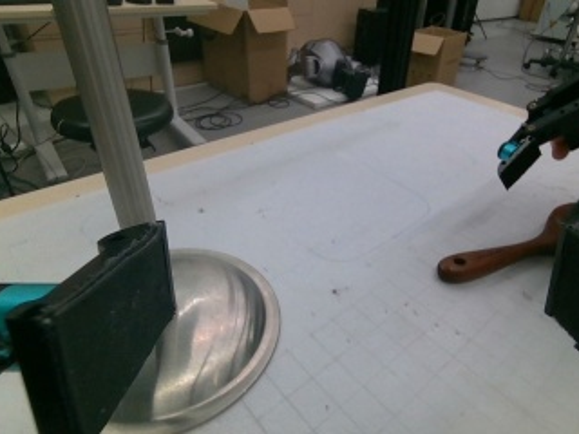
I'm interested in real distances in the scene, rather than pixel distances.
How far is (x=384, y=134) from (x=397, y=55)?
109.3 cm

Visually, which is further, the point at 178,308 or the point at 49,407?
the point at 178,308

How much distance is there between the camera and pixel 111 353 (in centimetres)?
6.6

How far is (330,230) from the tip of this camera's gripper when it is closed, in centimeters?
24.0

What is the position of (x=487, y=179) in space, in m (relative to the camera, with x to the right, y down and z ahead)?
(0.226, -0.042, 0.429)

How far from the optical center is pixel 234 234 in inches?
13.67

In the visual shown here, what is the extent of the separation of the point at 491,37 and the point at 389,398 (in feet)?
16.804

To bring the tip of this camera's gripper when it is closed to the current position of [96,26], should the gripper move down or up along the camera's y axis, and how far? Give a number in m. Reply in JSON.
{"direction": "up", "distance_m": 0.082}

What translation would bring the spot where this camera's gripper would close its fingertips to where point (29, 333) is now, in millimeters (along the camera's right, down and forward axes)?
(-52, 8, -59)

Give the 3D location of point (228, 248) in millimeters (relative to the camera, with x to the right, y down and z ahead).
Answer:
(-50, 26, 332)

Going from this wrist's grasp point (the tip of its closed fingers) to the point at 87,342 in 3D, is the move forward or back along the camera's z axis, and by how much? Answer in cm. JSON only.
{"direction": "back", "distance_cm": 5.2}

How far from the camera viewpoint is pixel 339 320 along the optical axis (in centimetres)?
26.8

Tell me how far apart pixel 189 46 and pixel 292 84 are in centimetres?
69.4

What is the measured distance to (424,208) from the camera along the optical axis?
0.379 m

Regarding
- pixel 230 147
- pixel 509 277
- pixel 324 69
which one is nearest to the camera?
pixel 509 277

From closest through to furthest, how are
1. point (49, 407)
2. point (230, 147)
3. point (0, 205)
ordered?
point (49, 407) → point (0, 205) → point (230, 147)

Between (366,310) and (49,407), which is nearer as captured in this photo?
(49,407)

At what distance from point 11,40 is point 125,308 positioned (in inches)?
85.50

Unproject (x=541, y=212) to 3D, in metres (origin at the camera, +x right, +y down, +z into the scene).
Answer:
(0.255, -0.005, 0.376)

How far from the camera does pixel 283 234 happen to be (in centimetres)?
34.7

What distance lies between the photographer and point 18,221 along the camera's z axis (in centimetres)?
36.2

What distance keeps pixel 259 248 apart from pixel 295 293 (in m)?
0.060

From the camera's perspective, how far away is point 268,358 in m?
0.243

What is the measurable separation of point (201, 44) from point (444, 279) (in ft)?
8.712

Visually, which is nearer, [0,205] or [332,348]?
[332,348]

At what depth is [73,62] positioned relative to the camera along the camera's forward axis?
0.537 feet

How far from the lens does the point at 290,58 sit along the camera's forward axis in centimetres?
271.5
